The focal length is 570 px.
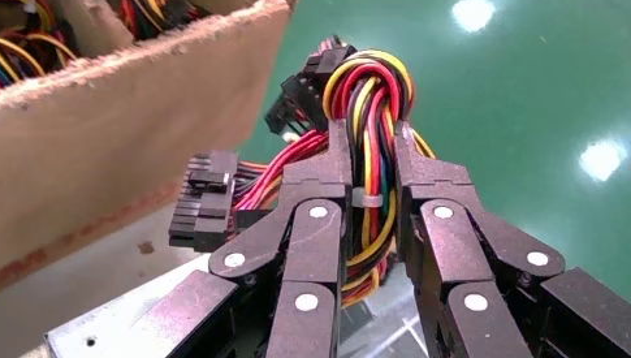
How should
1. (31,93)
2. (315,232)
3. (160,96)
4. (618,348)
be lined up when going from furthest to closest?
(160,96)
(31,93)
(315,232)
(618,348)

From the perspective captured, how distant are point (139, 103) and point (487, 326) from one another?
253mm

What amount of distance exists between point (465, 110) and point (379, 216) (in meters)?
1.724

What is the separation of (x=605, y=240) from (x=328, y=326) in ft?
6.147

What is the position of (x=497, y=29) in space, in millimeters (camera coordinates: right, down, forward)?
(663, -545, 2009)

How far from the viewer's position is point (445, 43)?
6.204 ft

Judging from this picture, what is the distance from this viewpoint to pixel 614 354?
0.082 m

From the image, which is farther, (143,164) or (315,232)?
(143,164)

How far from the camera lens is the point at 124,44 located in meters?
0.295

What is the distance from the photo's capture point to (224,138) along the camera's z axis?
40.9cm

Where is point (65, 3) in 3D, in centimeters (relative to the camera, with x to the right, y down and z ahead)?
(-14.0, -9.9, 31.5)

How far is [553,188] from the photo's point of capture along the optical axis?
5.736ft

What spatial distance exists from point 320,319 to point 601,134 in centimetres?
210.3

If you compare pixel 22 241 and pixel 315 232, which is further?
pixel 22 241

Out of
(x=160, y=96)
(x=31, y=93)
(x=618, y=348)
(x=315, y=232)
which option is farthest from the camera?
(x=160, y=96)

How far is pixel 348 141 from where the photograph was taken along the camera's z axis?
14.4 centimetres

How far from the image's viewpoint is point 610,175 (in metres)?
1.849

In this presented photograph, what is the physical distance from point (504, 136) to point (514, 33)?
0.489 meters

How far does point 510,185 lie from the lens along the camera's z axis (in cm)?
171.0

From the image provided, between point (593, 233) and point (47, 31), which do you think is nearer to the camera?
point (47, 31)

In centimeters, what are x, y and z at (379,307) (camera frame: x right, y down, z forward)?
(3.3, 6.6, 29.8)

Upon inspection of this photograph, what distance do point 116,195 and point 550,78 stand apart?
6.284ft

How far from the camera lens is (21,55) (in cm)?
27.5
